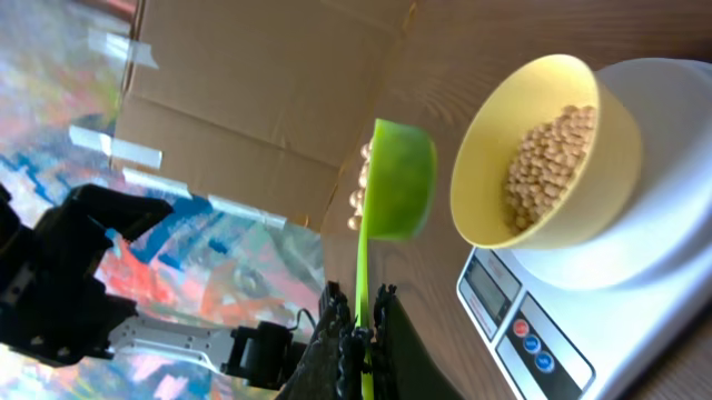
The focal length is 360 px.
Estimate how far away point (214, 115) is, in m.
0.94
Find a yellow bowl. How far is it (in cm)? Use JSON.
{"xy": [554, 82], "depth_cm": 22.1}
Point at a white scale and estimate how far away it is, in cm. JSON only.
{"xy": [580, 309], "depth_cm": 20.6}
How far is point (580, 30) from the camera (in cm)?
31.1
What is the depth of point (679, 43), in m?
0.23
